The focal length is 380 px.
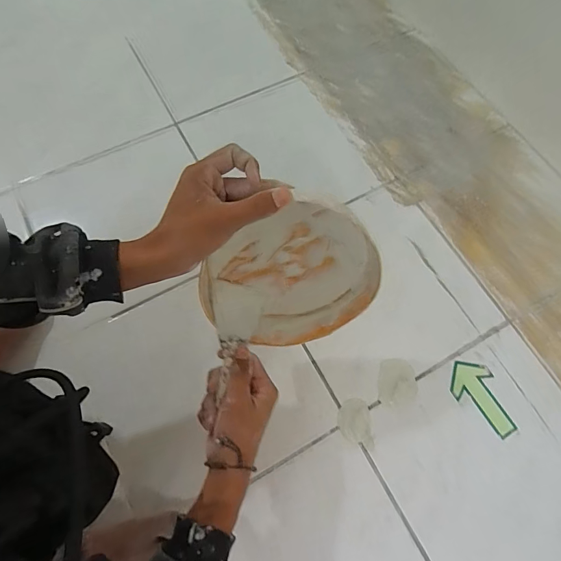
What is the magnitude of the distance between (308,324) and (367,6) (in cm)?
80.4

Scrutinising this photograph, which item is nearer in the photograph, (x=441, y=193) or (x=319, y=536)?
(x=319, y=536)

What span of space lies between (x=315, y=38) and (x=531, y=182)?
0.535m

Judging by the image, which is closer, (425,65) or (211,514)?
(211,514)

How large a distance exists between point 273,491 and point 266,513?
0.028 m

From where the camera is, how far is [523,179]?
27.09 inches

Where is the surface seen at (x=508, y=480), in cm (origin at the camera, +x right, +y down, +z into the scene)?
(30.7, 27.0, 50.7)

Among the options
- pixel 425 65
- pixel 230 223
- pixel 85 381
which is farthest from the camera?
pixel 425 65

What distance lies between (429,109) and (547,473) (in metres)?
0.641

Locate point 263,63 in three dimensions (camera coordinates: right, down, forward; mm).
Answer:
(-38, -495, 857)

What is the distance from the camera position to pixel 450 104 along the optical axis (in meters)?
0.745

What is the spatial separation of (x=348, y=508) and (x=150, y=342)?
1.205 ft

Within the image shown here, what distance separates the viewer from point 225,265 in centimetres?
43.0

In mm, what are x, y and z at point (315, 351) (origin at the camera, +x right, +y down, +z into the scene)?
(52, 106, 559)

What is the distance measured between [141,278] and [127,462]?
31.0 centimetres

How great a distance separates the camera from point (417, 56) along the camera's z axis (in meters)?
0.797

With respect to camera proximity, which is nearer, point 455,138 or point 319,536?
point 319,536

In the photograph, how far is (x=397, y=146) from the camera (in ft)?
2.338

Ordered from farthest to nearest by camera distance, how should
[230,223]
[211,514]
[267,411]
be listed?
[267,411] → [211,514] → [230,223]

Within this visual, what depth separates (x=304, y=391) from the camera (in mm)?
544

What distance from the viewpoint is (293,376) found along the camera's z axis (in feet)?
1.799

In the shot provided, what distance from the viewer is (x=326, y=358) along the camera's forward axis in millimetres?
557

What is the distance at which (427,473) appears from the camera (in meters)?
0.509
